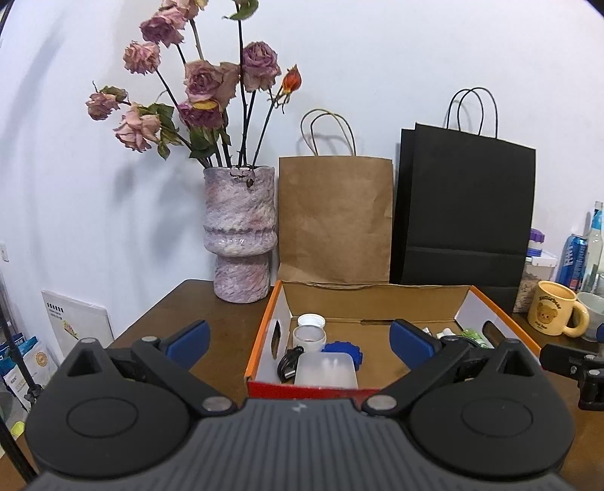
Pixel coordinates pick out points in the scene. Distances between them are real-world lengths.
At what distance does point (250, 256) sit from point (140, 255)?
36.2 centimetres

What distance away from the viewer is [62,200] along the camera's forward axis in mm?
639

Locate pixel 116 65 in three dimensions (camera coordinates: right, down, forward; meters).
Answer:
(-0.489, -0.495, 0.502)

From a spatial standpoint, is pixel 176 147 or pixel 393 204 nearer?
pixel 393 204

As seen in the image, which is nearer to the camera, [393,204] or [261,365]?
[261,365]

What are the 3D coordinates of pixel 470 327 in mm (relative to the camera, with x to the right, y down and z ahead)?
(277, 123, 386)

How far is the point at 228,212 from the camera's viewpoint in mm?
445

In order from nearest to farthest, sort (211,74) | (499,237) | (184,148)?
(211,74), (499,237), (184,148)

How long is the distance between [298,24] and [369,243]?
47.8 cm

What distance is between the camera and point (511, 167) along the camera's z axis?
0.375m

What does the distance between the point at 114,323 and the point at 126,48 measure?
771 mm

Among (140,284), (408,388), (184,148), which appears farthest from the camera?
(140,284)

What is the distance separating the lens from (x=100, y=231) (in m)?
0.645

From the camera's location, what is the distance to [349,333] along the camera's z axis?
421 millimetres

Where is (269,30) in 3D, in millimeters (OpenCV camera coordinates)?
(-65, -466, 456)

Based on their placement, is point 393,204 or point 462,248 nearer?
point 462,248

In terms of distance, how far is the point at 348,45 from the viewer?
450mm

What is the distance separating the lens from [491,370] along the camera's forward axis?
2.58 inches

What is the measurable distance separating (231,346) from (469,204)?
1.441 feet

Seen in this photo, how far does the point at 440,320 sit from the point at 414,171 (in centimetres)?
25.9

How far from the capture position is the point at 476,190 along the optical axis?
39.9cm

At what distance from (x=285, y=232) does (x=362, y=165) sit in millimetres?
187

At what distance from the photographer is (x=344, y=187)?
48.0 cm
